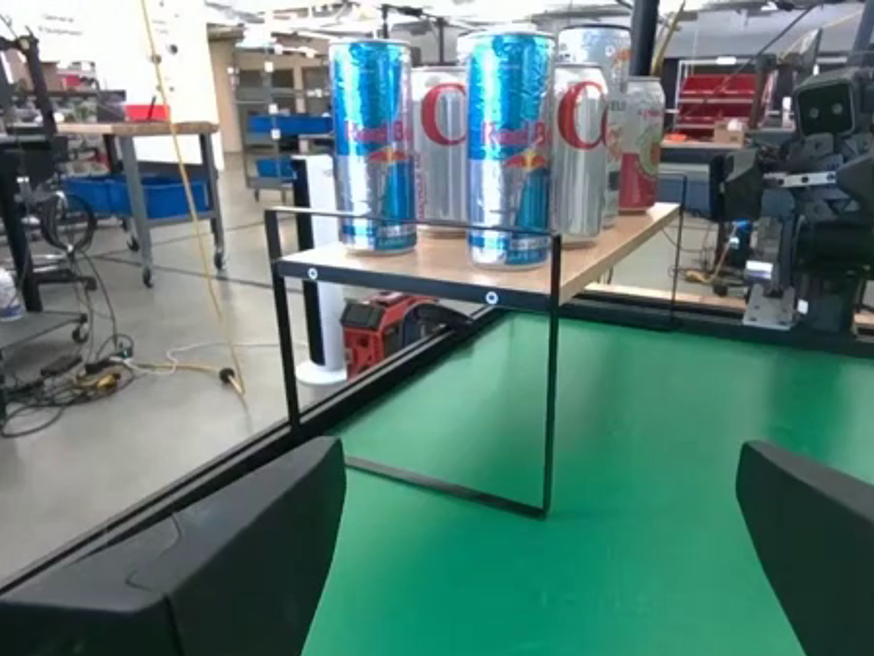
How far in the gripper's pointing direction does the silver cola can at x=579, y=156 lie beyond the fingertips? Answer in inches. 13.8 inches
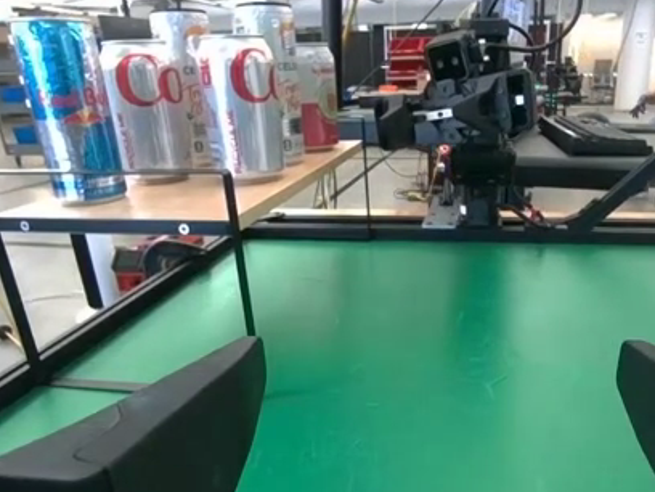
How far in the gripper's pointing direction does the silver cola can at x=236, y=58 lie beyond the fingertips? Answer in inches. 14.1 inches
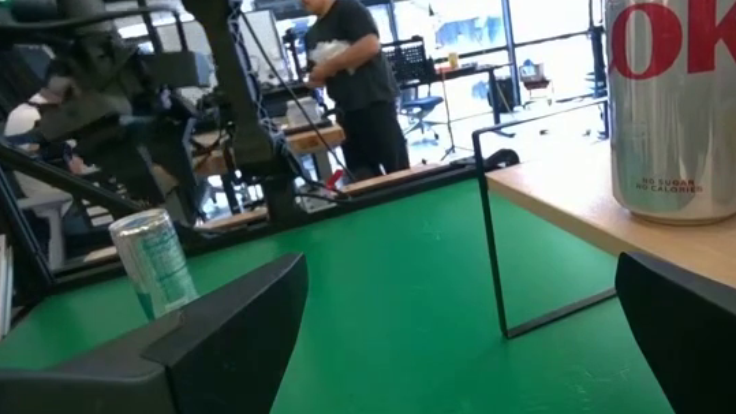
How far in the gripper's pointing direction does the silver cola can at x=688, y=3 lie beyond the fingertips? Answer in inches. 3.4 inches
